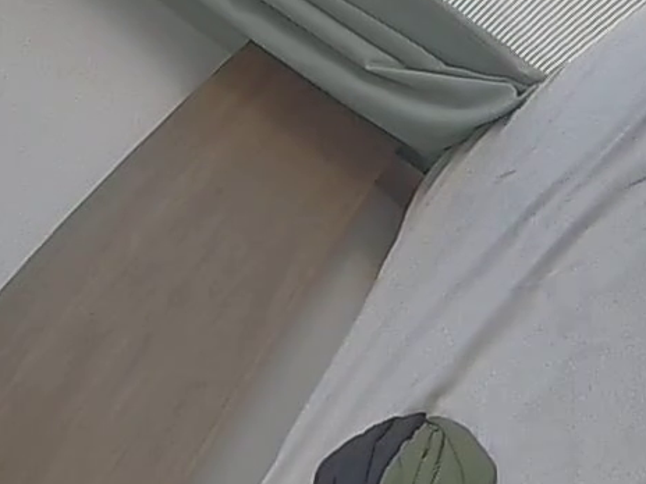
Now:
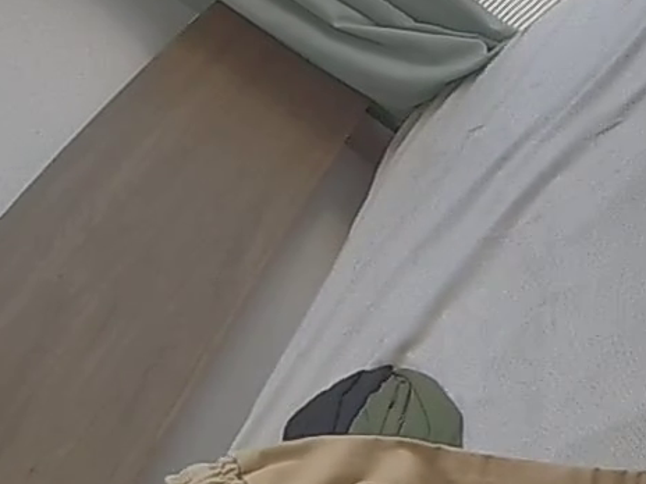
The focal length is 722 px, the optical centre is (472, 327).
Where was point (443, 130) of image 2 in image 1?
[474, 173]
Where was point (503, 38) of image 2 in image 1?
[533, 82]
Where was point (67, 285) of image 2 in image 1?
[98, 322]
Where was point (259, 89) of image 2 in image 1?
[290, 129]
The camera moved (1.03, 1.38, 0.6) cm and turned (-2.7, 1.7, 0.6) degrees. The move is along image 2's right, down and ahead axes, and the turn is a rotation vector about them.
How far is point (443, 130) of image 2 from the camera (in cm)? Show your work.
Match in image 1: (474, 173)
Lens distortion: small
Corrected for the turn = (474, 173) rotated by (2.7, -1.7, -0.6) degrees = (451, 137)
Disparity in x = 451 - 443 = 8 px, too small to triangulate
Estimated depth ≈ 119.7 cm
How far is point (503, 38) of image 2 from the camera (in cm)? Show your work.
Match in image 1: (533, 82)
Lens distortion: too large to triangulate
Estimated depth ≈ 132.5 cm
